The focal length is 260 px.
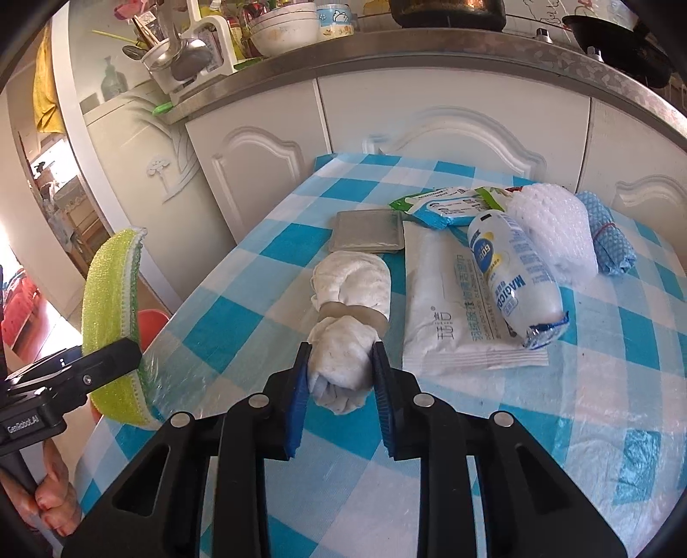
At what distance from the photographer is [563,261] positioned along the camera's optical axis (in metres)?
0.14

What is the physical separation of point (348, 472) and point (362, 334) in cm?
7.7

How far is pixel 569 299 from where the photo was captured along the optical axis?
158 mm

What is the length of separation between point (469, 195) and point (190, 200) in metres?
0.75

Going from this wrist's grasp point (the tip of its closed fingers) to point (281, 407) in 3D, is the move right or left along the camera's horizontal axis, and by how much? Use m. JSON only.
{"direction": "left", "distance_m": 0.022}

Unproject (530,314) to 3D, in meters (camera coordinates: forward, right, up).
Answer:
(0.115, 0.099, -0.016)

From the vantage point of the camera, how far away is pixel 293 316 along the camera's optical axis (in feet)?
0.63

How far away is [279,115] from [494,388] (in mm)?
506

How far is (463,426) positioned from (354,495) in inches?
3.14

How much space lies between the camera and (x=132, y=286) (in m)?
0.11

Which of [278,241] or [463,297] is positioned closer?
[463,297]

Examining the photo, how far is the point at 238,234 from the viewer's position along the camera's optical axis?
2.418 ft

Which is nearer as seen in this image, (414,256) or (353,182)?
(414,256)

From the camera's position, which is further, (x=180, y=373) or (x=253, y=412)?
(x=180, y=373)

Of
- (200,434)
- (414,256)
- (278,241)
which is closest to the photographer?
(200,434)

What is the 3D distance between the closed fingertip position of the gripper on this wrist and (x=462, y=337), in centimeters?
7.1

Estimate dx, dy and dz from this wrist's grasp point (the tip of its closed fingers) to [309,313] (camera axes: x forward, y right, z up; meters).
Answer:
(0.063, -0.027, 0.015)

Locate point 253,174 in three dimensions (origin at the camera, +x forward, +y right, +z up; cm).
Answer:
(53.8, -20.9, 24.8)

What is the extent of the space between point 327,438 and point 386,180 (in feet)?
0.99

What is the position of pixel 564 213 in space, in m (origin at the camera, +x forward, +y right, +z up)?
(0.137, 0.159, 0.051)

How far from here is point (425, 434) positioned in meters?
0.07

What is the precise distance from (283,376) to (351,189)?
0.27 meters

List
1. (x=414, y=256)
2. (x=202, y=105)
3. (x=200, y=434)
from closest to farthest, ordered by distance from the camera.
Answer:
(x=200, y=434)
(x=414, y=256)
(x=202, y=105)

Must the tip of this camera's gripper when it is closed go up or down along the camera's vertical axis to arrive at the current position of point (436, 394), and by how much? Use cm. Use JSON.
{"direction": "down", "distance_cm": 2.7}

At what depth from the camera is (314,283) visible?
0.15m

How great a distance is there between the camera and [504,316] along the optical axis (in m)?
0.14

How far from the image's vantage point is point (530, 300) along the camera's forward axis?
11.7 cm
